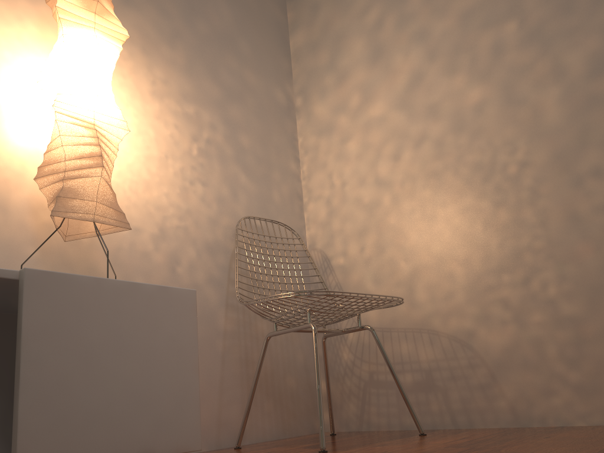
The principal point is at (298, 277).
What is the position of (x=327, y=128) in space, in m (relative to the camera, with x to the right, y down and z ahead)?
(0.14, -0.71, 2.48)

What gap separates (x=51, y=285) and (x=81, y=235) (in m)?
0.47

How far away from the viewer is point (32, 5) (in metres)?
1.64

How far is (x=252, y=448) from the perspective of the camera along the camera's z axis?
176 centimetres

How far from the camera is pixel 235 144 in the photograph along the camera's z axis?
7.33ft

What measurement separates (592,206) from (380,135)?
92cm

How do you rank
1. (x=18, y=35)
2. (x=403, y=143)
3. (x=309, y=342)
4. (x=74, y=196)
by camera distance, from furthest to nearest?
(x=309, y=342)
(x=403, y=143)
(x=18, y=35)
(x=74, y=196)

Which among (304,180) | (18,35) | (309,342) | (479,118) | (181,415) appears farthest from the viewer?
(304,180)

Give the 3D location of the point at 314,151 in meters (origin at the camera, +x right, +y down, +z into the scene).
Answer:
(0.08, -0.61, 2.52)

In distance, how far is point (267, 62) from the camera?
2.54m

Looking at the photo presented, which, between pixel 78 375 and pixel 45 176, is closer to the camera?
pixel 78 375

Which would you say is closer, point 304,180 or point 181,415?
point 181,415

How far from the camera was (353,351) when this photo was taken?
2.23m

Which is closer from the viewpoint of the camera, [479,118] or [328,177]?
[479,118]

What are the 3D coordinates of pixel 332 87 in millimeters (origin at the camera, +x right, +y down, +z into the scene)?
(167, -906, 2489)

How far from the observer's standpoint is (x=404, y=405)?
2041 millimetres

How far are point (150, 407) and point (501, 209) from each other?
1397 millimetres

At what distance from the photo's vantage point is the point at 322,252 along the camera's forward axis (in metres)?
2.40

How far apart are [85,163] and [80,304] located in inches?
18.2

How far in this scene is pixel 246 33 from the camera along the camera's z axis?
8.06 ft

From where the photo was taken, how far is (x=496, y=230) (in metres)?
1.89

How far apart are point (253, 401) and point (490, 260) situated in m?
1.03

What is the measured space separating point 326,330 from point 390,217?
616 mm
